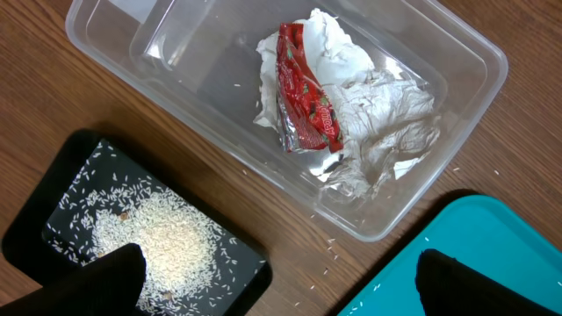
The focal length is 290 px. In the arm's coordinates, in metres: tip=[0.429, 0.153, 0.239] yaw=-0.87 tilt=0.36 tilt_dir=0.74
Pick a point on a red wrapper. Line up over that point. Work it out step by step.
Red wrapper: at (309, 126)
Where the gripper would land: (283, 180)
Gap right in the picture: about 0.024 m
Gap up in the picture: about 0.046 m
Picture right, in the arm's axes = (cos(yaw), sin(yaw)) = (cos(-0.87), sin(-0.87)) = (0.645, -0.764)
Picture up, in the arm's axes = (-sin(yaw), cos(yaw)) = (0.764, 0.645)
Move = gap right * picture right + gap up * picture up = 0.024 * (0.645, -0.764) + 0.046 * (0.764, 0.645) = (0.051, 0.011) m
Target = tip + move = (0.429, 0.153) + (0.051, 0.011) = (0.480, 0.164) m
Distance to move = sqrt(0.051^2 + 0.011^2) = 0.052 m
Lined up already (within 0.02 m)? 0.052 >= 0.02, so no
